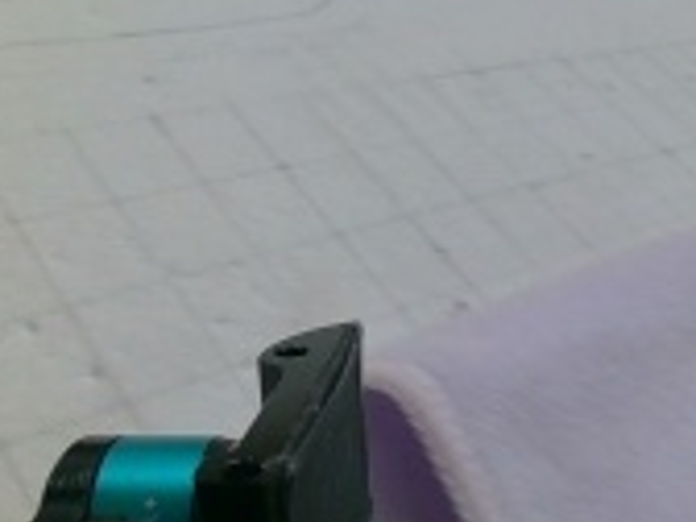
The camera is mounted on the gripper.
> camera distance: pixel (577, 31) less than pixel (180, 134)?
no
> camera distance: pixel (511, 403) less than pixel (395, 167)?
yes
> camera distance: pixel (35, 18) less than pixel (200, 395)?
no
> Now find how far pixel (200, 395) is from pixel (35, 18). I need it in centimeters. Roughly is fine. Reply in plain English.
The distance is about 12 centimeters.
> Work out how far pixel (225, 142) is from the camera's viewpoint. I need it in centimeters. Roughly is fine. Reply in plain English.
I'd estimate 22 centimeters.
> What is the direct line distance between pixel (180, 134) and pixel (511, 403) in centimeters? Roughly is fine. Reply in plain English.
Best guess: 10 centimeters.
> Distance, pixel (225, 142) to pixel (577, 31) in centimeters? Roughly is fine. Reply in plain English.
15 centimeters
